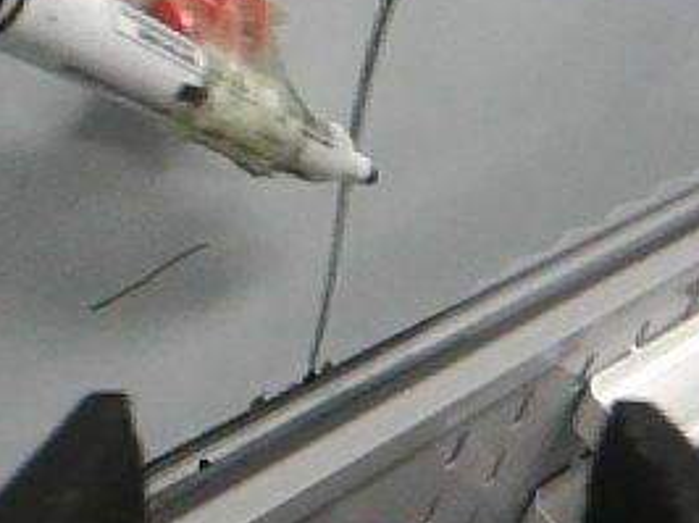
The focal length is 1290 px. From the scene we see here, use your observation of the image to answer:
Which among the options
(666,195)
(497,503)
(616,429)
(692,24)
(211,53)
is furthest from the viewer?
(497,503)

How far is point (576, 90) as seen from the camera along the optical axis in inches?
14.66

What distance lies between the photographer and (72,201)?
0.26 m

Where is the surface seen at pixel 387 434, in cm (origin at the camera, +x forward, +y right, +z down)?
(44.3, 1.3, 5.8)

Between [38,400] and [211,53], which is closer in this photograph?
[211,53]

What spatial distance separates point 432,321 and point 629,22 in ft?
0.37

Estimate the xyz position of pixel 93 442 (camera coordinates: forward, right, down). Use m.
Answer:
(0.100, -0.019, 0.013)

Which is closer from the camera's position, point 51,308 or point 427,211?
point 51,308

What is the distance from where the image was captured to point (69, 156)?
24.9cm

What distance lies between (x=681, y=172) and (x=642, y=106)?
73mm

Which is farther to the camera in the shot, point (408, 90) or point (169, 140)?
point (408, 90)

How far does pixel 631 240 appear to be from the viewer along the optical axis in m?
0.47

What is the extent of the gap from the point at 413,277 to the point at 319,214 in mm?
67

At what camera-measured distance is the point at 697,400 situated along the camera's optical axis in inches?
24.14

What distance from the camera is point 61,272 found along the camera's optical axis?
0.889 ft

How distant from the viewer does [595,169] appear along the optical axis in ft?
1.38

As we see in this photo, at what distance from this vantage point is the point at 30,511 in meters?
0.09

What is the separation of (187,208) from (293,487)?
0.523ft

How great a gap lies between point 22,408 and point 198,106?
104 mm

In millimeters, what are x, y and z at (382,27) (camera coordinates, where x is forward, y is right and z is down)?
(288, 7, -53)

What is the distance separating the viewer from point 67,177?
0.25 m

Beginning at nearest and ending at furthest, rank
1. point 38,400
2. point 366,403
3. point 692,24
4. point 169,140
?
point 169,140 → point 38,400 → point 692,24 → point 366,403

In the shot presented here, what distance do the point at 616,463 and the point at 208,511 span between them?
31.8 cm
